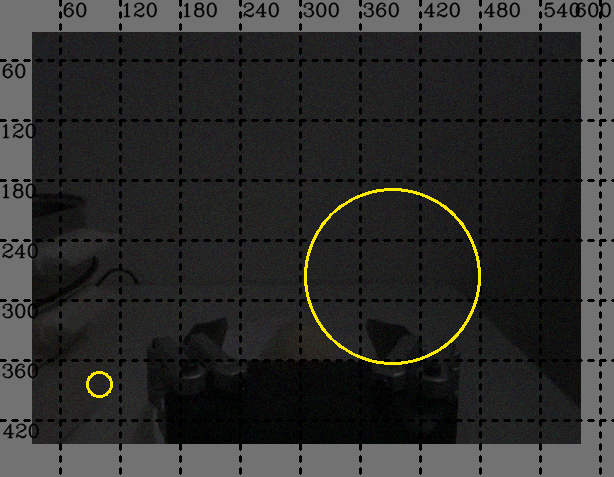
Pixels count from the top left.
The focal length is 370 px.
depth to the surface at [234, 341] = 497 millimeters
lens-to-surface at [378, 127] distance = 657 millimeters
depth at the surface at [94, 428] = 356 millimeters
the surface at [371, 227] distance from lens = 705 millimeters
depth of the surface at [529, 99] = 651 millimeters
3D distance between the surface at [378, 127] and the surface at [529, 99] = 258 millimeters
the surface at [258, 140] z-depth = 658 millimeters
